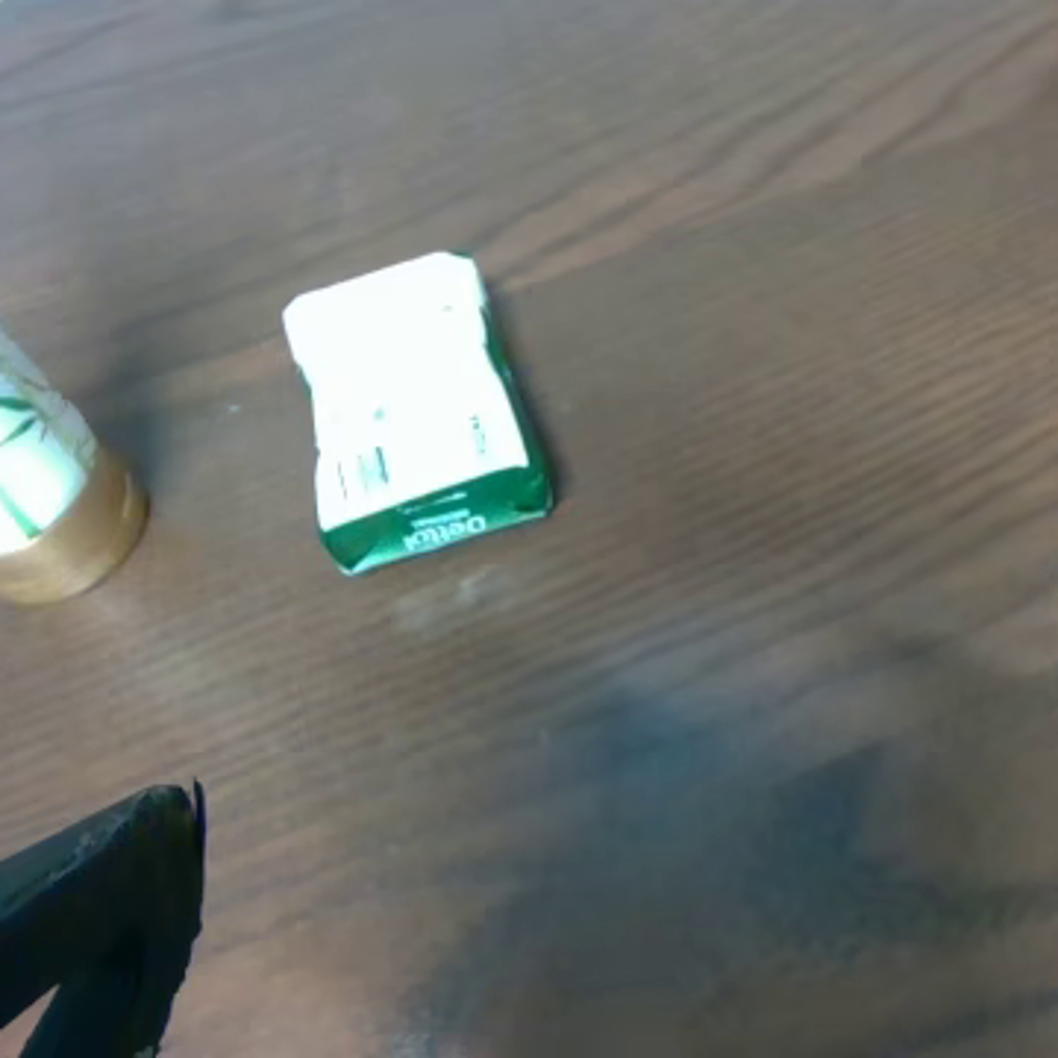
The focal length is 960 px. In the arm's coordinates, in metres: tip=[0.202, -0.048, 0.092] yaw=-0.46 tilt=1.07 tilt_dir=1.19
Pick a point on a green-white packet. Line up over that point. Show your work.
Green-white packet: at (427, 471)
Spot straight below the gripper: (745, 1039)
Offset right in the picture ≈ -0.070 m
Offset up in the picture ≈ 0.121 m
Picture right, in the arm's axes = (cos(yaw), sin(yaw)) = (cos(-0.46), sin(-0.46)) = (0.896, -0.444)
Picture up, in the arm's axes = (-sin(yaw), cos(yaw)) = (0.444, 0.896)
Move = offset right × picture right + offset up × picture up = -0.070 × (0.896, -0.444) + 0.121 × (0.444, 0.896) = (-0.009, 0.139) m
Target = tip + move = (0.202, -0.048) + (-0.009, 0.139) = (0.193, 0.091) m
Distance to move = √((-0.009)² + 0.139²) = 0.139 m
Lined up already (within 0.02 m)? 0.139 ≥ 0.02, so no
